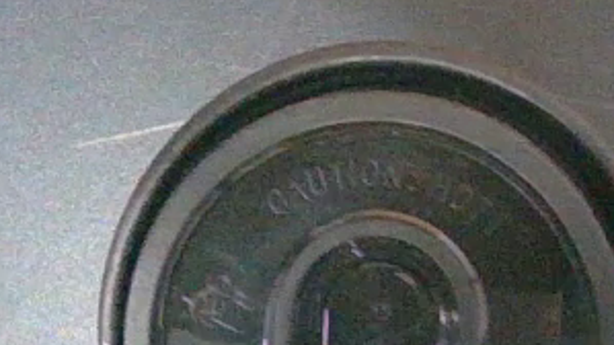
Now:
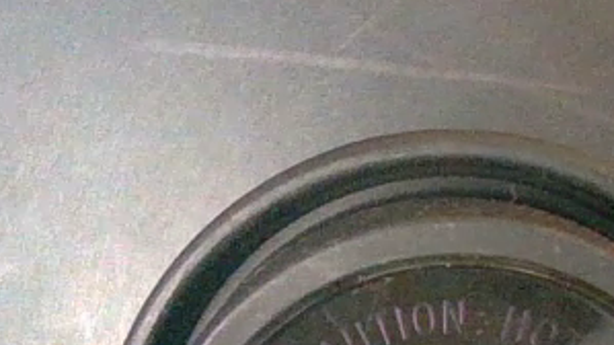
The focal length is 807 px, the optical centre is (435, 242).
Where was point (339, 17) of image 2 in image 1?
[235, 72]
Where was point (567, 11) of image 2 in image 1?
[426, 6]
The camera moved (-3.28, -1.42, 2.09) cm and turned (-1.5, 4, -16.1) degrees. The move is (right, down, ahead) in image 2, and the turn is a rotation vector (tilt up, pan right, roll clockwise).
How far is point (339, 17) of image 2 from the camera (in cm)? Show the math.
Same point in image 1: (235, 72)
Lens distortion: small
With the camera's turn undone = (235, 72) rotated by (1.5, -4, 16.1) degrees = (233, -11)
Shift in x = 233 - 339 = -106 px
Pixels from centre = 233 - 435 = -202 px
Depth = (focal length × move right - pixels from centre × move ahead) / shift = (807 × (-3.28) - (-202) × 2.09) / (-106) = (-2646.96 - (-422.18)) / (-106) = -2224.78 / (-106) = 21.0 cm
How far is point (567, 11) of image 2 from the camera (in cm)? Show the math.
Same point in image 1: (426, 6)
Lens distortion: small
With the camera's turn undone = (426, 6) rotated by (1.5, -4, 16.1) degrees = (439, -18)
Shift in x = 439 - 567 = -128 px
Pixels from centre = 439 - 435 = 4 px
Depth = (focal length × move right - pixels from centre × move ahead) / shift = (807 × (-3.28) - 4 × 2.09) / (-128) = (-2646.96 - 8.36) / (-128) = -2655.32 / (-128) = 20.7 cm
